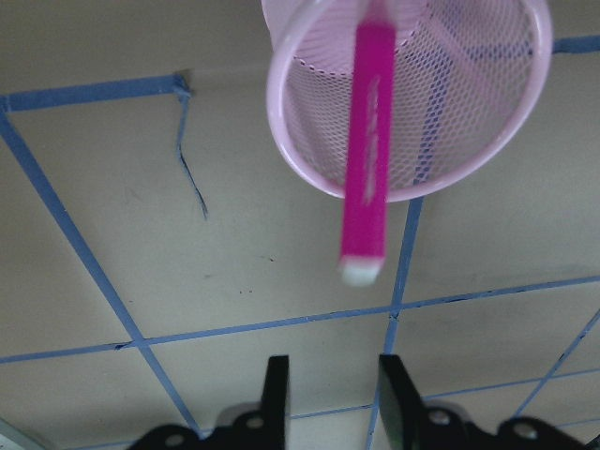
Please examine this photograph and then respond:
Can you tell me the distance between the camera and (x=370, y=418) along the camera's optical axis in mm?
618

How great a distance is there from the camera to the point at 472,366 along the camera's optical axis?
53.5 cm

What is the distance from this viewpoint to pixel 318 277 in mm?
364

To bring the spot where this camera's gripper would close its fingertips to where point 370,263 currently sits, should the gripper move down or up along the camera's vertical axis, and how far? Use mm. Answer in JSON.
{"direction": "up", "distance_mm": 43}

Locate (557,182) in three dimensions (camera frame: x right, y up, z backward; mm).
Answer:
(187, 31, -318)

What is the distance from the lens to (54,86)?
22.0cm

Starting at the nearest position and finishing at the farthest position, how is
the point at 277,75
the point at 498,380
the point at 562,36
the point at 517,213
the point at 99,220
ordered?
the point at 277,75 → the point at 562,36 → the point at 99,220 → the point at 517,213 → the point at 498,380

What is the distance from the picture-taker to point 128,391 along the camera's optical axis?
46.6 cm

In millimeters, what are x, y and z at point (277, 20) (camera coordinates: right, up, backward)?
(-12, 97, -207)

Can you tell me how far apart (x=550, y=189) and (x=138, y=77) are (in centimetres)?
29.1

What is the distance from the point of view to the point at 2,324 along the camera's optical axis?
0.354 metres

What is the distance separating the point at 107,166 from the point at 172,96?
0.063 metres

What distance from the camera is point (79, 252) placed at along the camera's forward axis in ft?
1.006

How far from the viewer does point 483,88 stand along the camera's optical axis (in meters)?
0.175

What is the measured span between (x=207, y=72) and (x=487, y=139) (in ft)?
0.461

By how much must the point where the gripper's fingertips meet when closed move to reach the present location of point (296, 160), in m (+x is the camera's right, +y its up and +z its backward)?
(-0.014, 0.083, -0.009)

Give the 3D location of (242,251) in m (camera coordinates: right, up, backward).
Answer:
(-0.045, -0.020, -0.328)

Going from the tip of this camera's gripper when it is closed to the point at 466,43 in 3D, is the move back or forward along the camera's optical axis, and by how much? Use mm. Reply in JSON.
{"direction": "forward", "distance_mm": 23}

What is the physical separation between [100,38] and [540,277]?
0.402 metres

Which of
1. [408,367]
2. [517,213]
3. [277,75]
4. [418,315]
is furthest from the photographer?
[408,367]

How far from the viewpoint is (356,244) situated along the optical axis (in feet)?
0.523

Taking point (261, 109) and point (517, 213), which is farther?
point (517, 213)

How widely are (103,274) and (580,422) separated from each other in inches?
33.39

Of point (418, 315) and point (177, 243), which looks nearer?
point (177, 243)

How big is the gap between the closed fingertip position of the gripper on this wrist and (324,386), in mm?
387

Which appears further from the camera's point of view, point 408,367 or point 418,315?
point 408,367

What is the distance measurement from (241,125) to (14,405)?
420mm
